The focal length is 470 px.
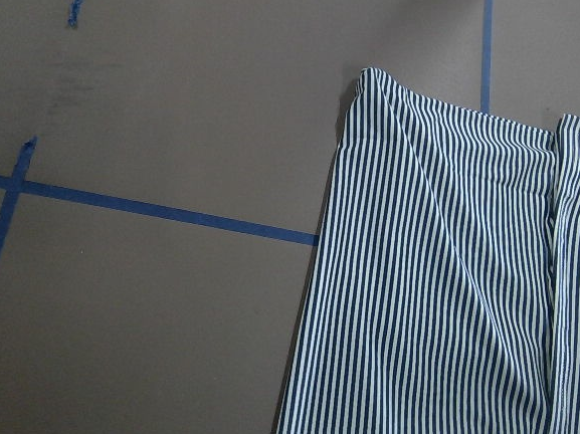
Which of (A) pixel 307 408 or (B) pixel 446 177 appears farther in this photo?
(B) pixel 446 177

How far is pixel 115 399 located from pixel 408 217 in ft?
0.916

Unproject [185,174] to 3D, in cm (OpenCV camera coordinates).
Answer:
(-8.8, -3.6, 39.6)

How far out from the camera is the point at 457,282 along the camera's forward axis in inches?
16.01

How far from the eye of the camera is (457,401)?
0.392 meters

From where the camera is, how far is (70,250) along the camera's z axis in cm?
36.5

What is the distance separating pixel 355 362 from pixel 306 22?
31.9 centimetres

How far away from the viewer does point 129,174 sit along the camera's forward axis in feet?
1.270

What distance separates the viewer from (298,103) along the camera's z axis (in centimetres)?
43.2

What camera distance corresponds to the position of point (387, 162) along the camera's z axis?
42.4cm

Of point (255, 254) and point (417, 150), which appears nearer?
point (255, 254)

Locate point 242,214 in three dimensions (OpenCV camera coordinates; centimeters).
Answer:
(-4.0, -0.2, 39.7)

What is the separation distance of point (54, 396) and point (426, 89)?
41.8 cm

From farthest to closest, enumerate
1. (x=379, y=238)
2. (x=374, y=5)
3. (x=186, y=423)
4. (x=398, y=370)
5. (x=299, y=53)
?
(x=374, y=5) > (x=299, y=53) > (x=379, y=238) > (x=398, y=370) > (x=186, y=423)

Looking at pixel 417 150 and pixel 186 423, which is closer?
pixel 186 423

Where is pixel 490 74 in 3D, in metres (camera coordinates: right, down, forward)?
(0.209, -0.149, 0.483)

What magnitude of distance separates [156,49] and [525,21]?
0.395 meters

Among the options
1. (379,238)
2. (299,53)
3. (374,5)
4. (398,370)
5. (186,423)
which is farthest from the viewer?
(374,5)

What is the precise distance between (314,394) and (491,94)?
0.344m

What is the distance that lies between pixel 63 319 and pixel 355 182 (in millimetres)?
262

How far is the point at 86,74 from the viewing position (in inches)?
15.78

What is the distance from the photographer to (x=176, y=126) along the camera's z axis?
40.5 cm

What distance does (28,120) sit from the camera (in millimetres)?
383
